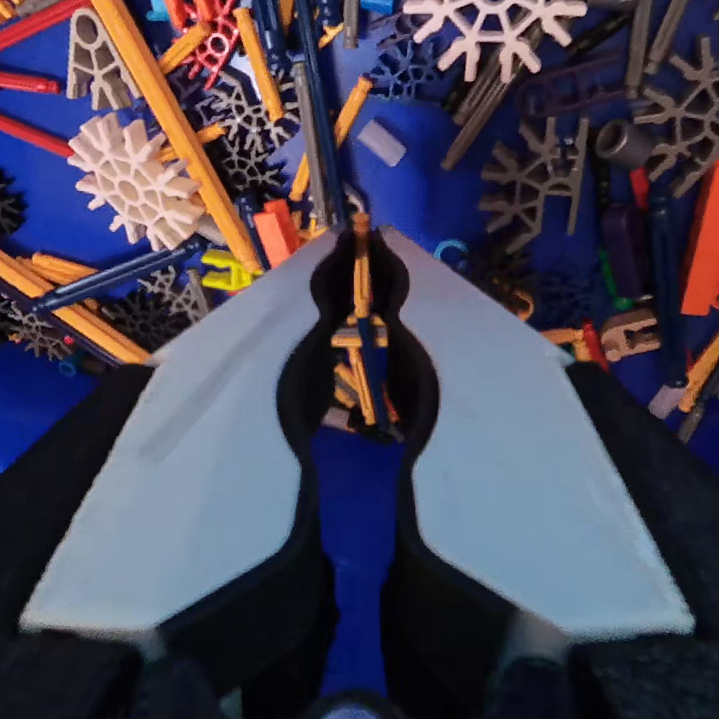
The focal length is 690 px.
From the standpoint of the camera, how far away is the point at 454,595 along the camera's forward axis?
7.0cm

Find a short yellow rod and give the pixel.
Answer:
(360, 278)

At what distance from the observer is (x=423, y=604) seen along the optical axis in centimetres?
7.4

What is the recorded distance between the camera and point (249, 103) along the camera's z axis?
0.538 ft

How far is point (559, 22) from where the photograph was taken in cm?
13.8

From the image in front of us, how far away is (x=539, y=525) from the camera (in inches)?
2.92

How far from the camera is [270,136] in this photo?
170 millimetres

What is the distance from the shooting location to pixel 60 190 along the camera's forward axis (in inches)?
7.61
